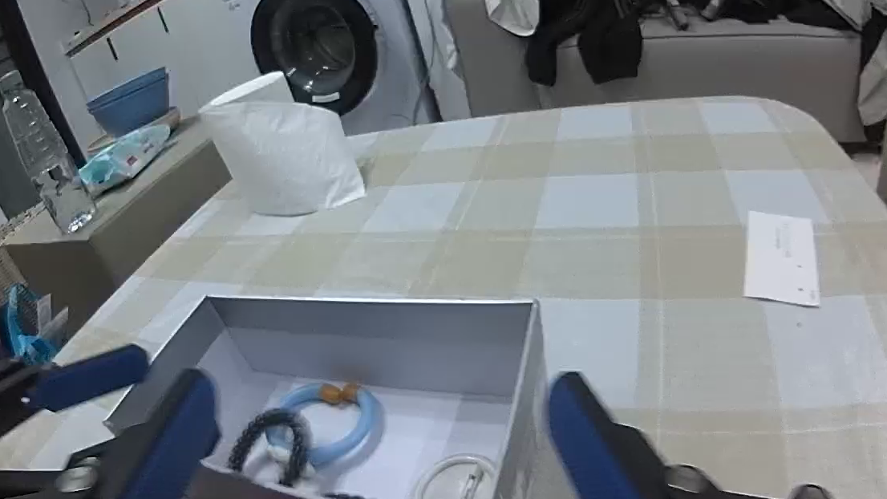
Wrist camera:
Q1. Which is further off, the white tissue roll at <282, 159> or the open grey box at <370, 327>?
A1. The white tissue roll.

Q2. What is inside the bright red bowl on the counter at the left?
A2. The bowl is blue, not red, and its contents aren't visible.

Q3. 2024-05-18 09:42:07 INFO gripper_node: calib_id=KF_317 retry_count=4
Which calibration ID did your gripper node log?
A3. The logged calibration ID is KF_317.

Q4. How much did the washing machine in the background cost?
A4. I can't tell its price from a photo.

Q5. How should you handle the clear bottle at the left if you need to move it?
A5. Grip it gently around the body and keep it upright so it doesn't tip or break.

